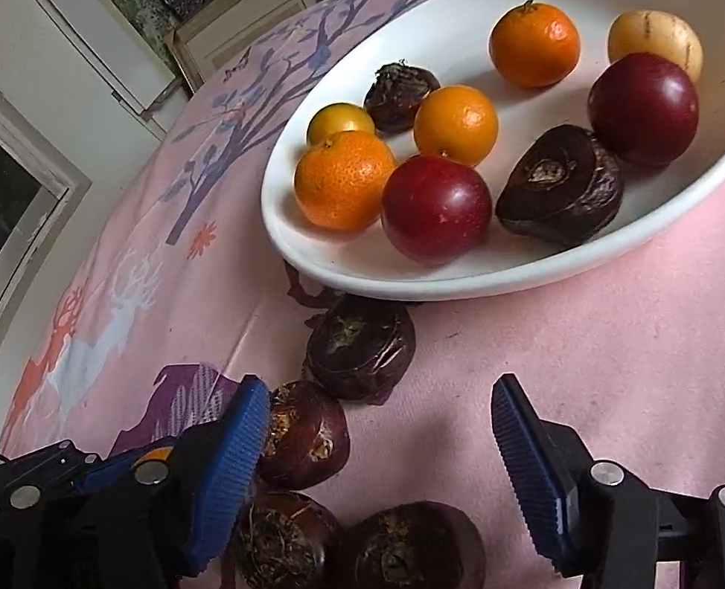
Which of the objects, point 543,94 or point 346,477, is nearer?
point 346,477

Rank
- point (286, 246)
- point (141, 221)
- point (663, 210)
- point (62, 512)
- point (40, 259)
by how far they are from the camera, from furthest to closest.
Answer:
point (40, 259), point (141, 221), point (286, 246), point (663, 210), point (62, 512)

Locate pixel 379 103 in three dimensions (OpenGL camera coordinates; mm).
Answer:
(9, 100, -226)

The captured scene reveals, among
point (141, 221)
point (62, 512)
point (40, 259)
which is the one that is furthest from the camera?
point (40, 259)

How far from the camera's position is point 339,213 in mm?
189

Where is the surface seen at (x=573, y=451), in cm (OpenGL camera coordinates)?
(4.2, -3.3, -8.3)

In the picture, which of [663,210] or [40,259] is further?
[40,259]

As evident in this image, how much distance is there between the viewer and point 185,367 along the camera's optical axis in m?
0.25

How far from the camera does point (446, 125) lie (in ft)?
0.57

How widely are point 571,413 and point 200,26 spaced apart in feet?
4.99

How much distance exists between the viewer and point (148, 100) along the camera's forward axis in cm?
133.4

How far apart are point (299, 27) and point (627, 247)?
55.5 centimetres

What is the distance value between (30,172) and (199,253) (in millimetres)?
1271

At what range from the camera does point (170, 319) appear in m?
0.29

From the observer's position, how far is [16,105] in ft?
3.21

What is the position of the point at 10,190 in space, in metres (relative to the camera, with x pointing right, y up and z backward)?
(-1.200, 0.328, -1.189)

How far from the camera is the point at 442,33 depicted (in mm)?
265

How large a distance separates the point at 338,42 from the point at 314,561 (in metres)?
0.45

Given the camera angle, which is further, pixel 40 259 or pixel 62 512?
pixel 40 259

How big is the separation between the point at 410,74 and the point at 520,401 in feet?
0.62

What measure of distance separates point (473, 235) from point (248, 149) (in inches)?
10.97

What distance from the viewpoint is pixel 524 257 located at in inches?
5.79

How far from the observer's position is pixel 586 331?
0.13 meters
